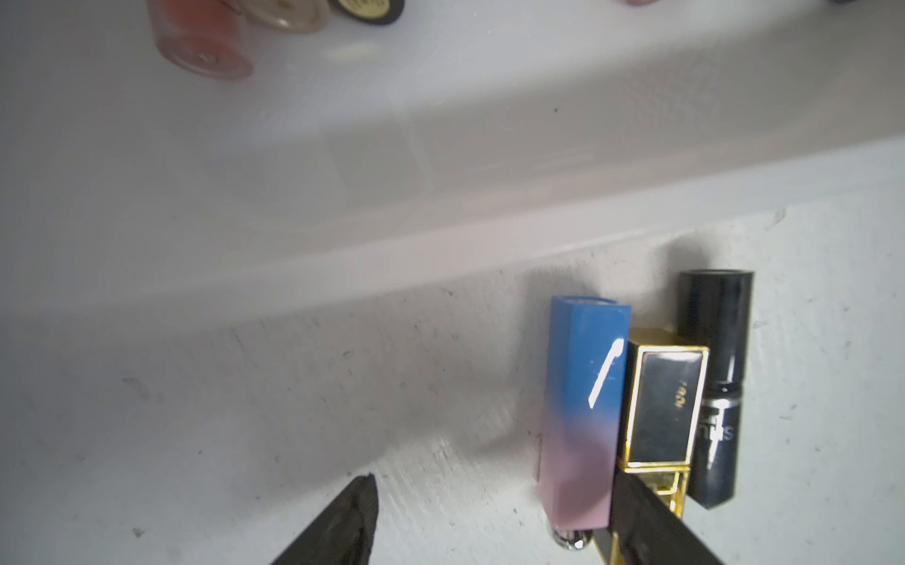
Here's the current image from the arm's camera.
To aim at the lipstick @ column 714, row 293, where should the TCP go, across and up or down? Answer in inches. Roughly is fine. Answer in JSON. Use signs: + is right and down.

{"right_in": 3, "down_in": -2}

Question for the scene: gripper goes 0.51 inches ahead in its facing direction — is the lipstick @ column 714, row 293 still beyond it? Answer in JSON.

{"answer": true}

